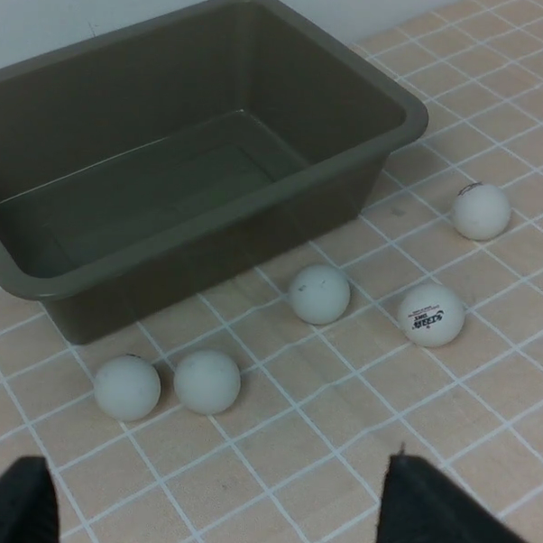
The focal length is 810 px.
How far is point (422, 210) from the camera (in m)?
0.61
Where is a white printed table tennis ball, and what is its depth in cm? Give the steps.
Location: (431, 314)
Edges: (402, 301), (460, 330)
Size in pixels = sqrt((460 - 402)^2 + (330 - 301)^2) = 65 px
True size: about 3.8 cm
Depth = focal length * true size / size in pixels = 810 * 3.8 / 65 = 47.4 cm
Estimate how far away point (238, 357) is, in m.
0.52
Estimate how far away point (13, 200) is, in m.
0.63
